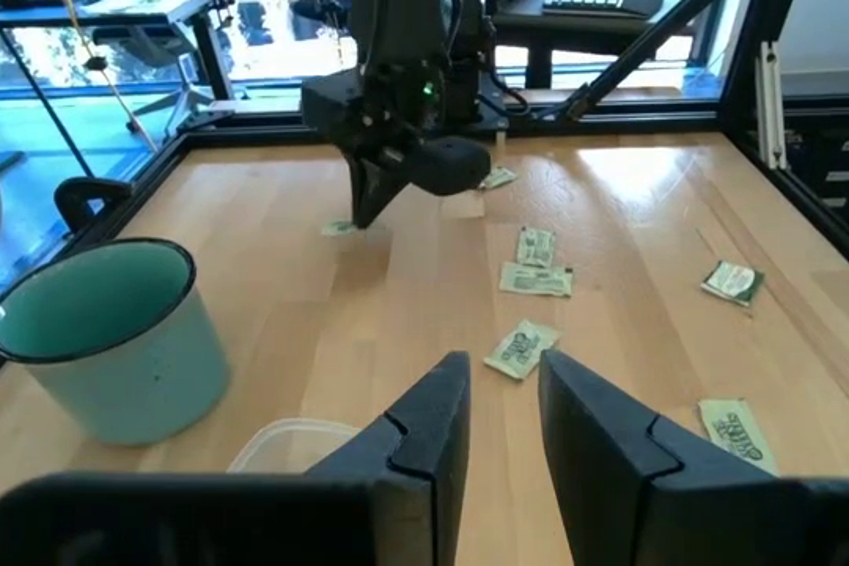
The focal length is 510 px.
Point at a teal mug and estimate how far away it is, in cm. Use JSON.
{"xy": [101, 321], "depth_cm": 34.7}
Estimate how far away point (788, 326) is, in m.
0.396
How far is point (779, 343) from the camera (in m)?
0.382
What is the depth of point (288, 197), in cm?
57.4
